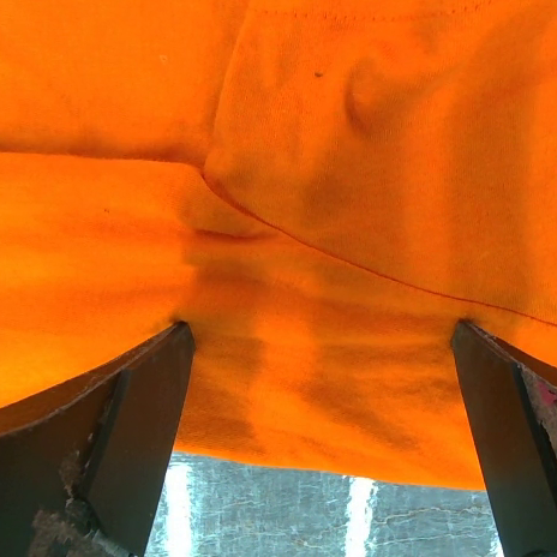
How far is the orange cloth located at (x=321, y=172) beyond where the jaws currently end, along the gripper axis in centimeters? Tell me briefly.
Around 2.9 cm forward.

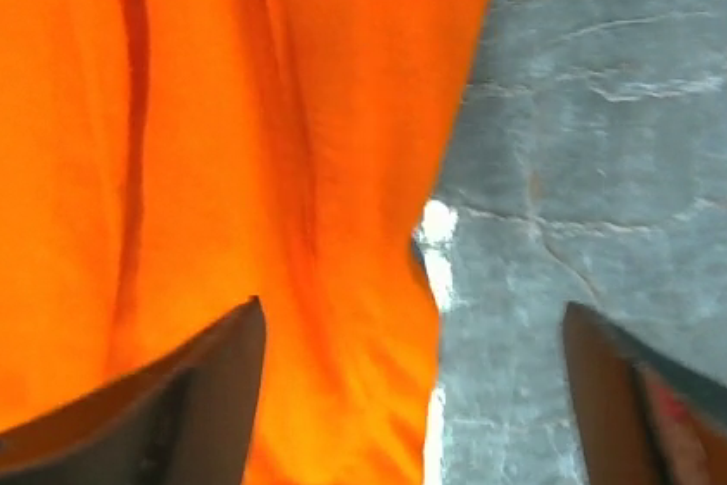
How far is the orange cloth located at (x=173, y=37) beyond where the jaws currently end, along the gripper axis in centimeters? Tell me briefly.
Around 4.8 cm forward.

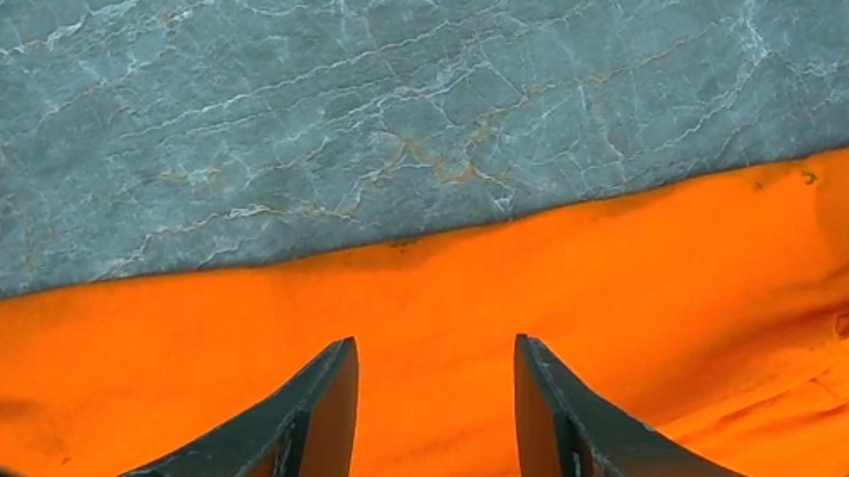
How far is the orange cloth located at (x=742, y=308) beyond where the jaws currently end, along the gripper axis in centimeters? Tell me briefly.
Around 9.3 cm forward.

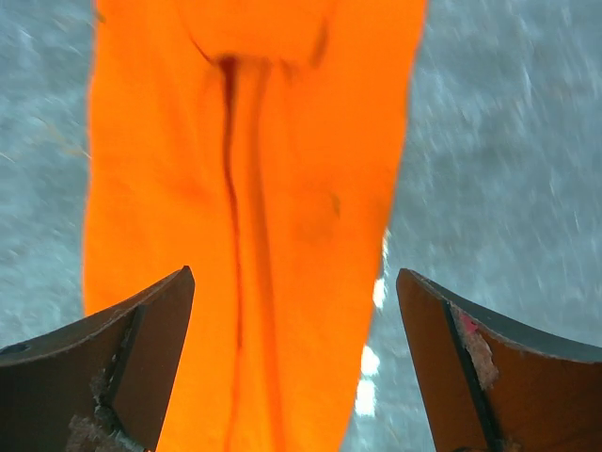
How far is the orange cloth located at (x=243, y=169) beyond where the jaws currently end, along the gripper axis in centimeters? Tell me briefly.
Around 9.7 cm forward.

